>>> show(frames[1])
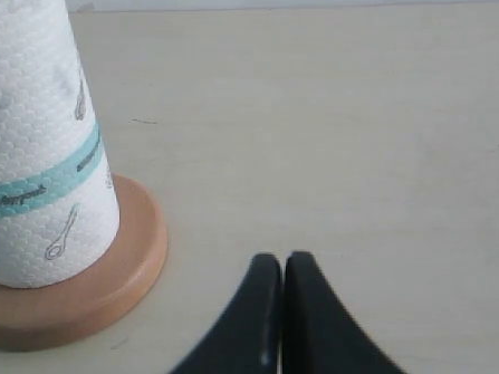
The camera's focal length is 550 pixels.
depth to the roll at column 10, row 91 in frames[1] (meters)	0.231
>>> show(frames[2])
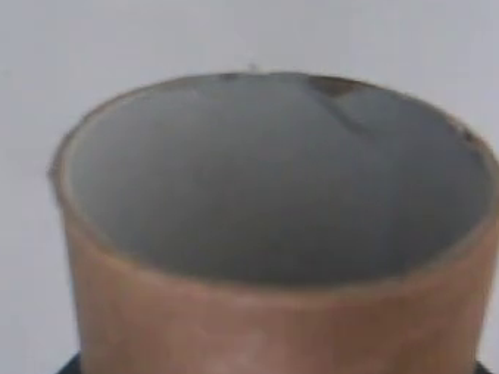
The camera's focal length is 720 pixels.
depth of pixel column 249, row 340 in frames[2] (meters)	0.066
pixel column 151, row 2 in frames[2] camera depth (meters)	0.161
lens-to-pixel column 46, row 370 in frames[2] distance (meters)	0.183
